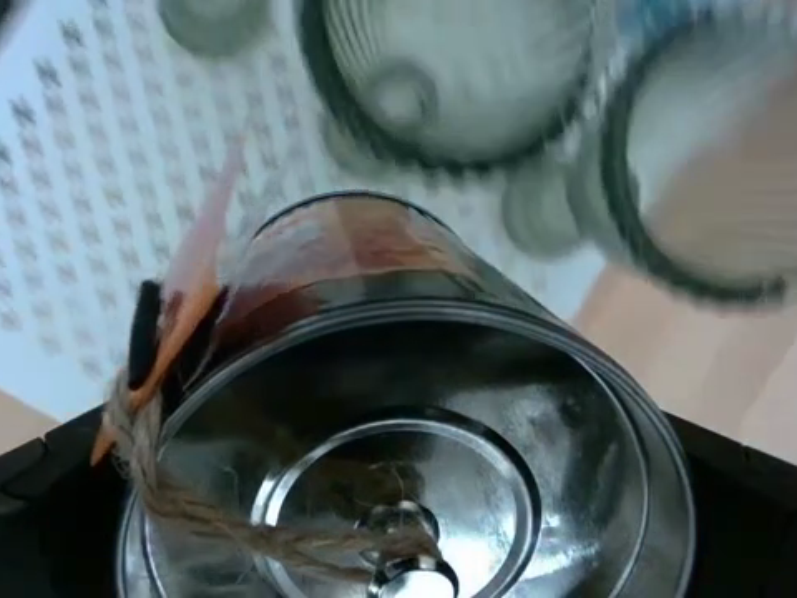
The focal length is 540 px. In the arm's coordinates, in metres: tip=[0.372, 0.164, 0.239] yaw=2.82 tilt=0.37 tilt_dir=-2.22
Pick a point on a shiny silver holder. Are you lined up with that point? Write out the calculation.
Shiny silver holder: at (415, 449)
Where the gripper would land: (370, 398)
Gap right in the image ≈ -0.001 m
Gap up in the image ≈ -0.001 m
Image right, in the arm's axes = (cos(yaw), sin(yaw)) = (cos(2.82), sin(2.82)) = (-0.949, 0.316)
Image up, in the arm's axes = (-sin(yaw), cos(yaw)) = (-0.316, -0.949)
Move = gap right × image right + gap up × image up = -0.001 × (-0.949, 0.316) + (-0.001) × (-0.316, -0.949) = (0.001, 0.001) m
Target = tip + move = (0.372, 0.164) + (0.001, 0.001) = (0.373, 0.165) m
Distance to move = √(0.001² + 0.001²) = 0.001 m
Lined up (within 0.02 m)? 0.001 < 0.02, so yes
